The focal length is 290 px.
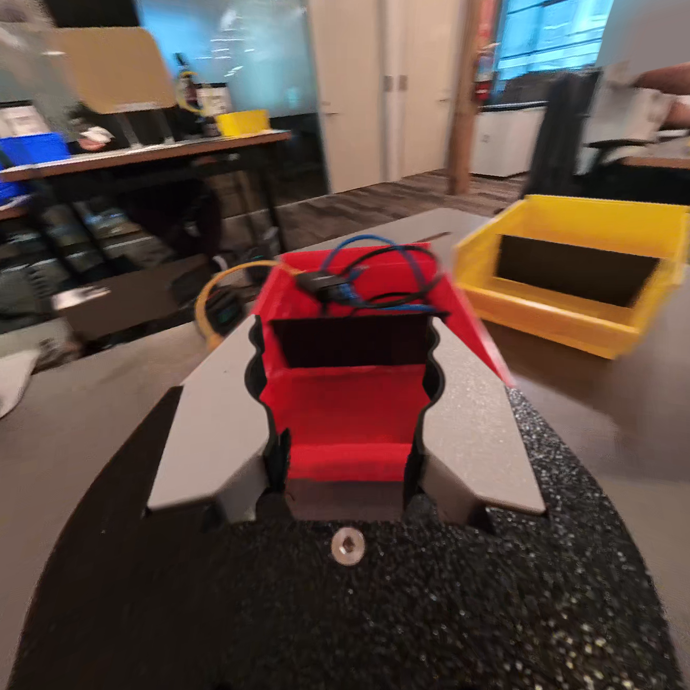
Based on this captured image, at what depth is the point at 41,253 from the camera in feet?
9.47

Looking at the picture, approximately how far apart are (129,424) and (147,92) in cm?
153.4

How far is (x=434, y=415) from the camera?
7.9cm

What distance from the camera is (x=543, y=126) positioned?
1.71 metres

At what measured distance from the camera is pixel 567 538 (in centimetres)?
5.4

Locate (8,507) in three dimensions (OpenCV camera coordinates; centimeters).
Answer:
(-30.9, 14.9, 26.6)

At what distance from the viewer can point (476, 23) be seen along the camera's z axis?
8.574 feet

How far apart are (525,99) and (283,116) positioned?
3.25 m

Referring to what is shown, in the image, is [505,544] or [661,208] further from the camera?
[661,208]

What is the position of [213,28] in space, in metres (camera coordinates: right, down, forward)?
(-1.245, -2.992, 2.737)

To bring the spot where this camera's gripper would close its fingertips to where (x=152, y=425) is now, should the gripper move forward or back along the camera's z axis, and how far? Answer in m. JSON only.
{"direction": "back", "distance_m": 0.076}

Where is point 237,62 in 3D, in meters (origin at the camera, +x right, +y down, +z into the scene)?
(-1.088, -2.868, 2.937)

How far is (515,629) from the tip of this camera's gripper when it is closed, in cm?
12.6

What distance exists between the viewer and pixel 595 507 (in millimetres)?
59

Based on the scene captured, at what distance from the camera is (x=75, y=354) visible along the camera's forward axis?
0.46 meters

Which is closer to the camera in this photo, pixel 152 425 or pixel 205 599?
pixel 205 599

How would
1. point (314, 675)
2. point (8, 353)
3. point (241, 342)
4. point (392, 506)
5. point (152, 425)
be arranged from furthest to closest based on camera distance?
point (8, 353) → point (392, 506) → point (241, 342) → point (152, 425) → point (314, 675)

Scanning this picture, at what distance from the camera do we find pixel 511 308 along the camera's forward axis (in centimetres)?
37.0

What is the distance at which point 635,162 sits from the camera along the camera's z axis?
125.1 centimetres

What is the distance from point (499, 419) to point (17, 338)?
28.97 inches

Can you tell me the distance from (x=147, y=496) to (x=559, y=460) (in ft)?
0.30

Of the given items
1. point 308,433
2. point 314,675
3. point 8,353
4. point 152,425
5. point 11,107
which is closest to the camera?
point 314,675

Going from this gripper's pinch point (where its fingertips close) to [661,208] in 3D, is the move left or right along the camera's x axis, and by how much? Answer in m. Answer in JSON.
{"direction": "right", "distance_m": 0.465}

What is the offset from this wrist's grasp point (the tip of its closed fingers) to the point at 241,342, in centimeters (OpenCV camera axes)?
(-3.9, 1.4, -4.3)

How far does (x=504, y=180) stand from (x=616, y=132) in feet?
8.76

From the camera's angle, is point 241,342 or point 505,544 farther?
point 241,342

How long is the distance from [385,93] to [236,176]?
274.2cm
